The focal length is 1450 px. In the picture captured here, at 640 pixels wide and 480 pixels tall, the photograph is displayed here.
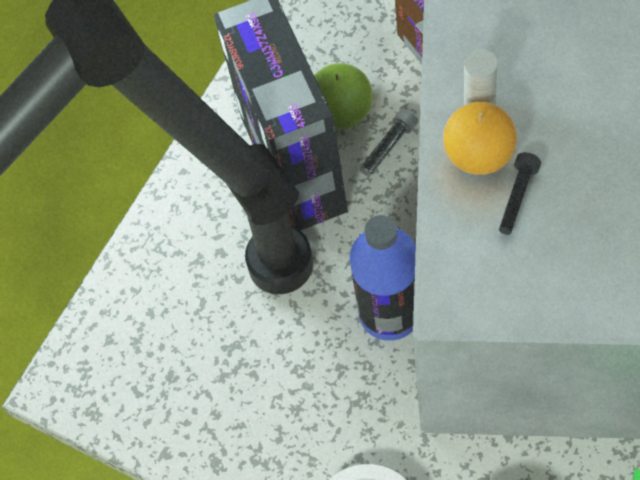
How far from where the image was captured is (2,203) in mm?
2692

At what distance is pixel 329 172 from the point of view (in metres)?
1.48

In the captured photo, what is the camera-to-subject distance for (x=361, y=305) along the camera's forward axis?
57.01 inches

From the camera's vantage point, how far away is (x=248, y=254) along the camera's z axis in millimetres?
1517

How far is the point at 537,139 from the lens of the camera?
1.31m

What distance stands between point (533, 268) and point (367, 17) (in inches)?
20.78

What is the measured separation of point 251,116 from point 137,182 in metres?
1.23

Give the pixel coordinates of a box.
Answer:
(284, 106)

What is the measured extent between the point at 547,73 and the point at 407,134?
0.29 meters

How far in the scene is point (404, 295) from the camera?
4.625ft

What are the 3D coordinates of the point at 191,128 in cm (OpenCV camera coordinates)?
(-10.7, -9.3, 120.8)

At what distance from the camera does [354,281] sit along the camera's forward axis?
1.41 metres

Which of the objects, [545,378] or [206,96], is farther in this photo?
[206,96]

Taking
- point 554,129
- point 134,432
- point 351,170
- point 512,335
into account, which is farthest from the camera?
point 351,170

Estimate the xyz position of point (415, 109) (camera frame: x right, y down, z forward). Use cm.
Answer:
(10.7, -14.6, 162.0)

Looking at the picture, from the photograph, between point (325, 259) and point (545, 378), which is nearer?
point (545, 378)

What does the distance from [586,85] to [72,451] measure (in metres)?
1.40

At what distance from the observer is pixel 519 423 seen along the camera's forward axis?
4.614 ft
